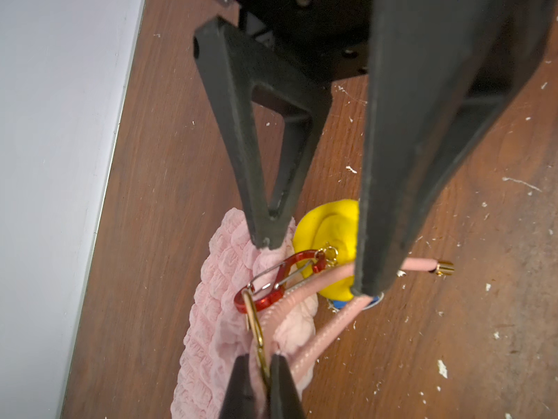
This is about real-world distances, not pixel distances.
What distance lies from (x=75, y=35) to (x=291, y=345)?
554mm

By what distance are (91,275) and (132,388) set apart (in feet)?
0.708

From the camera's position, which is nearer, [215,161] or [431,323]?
[431,323]

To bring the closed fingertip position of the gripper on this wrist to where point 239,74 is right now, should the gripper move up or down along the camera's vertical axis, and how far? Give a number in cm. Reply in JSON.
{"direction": "up", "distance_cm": 9.8}

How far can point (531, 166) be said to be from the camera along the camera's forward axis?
19.6 centimetres

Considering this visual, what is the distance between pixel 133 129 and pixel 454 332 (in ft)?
1.759

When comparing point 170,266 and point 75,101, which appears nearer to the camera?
point 170,266

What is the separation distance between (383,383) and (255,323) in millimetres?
188

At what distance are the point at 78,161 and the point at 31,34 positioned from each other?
18.1cm

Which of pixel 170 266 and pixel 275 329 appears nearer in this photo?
pixel 275 329

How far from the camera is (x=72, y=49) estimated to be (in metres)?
0.380

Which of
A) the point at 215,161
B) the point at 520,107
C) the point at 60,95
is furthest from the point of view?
the point at 60,95

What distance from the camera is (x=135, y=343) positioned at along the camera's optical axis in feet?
1.124

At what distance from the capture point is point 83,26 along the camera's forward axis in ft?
1.267

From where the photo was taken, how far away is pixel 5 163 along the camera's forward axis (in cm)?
34.0

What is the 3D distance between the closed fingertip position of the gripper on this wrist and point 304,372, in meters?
0.026

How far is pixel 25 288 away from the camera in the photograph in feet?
1.297

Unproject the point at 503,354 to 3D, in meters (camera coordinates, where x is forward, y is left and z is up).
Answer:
(0.189, -0.172, -0.105)

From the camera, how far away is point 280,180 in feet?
0.364

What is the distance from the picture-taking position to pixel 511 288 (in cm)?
19.1

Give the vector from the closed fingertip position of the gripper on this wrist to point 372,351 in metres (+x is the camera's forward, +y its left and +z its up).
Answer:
(0.126, -0.093, -0.069)

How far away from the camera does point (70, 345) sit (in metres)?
0.411

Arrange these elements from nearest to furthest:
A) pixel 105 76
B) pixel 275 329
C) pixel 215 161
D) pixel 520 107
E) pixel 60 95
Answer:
pixel 275 329 → pixel 520 107 → pixel 215 161 → pixel 60 95 → pixel 105 76

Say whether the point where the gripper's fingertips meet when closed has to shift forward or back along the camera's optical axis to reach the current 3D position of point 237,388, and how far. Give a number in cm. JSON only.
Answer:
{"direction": "back", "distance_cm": 2.3}

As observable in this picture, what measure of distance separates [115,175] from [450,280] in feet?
1.754

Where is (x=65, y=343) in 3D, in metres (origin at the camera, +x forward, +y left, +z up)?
(0.423, 0.425, -0.249)

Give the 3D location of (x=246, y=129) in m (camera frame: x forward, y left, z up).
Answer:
(0.088, 0.013, 0.028)
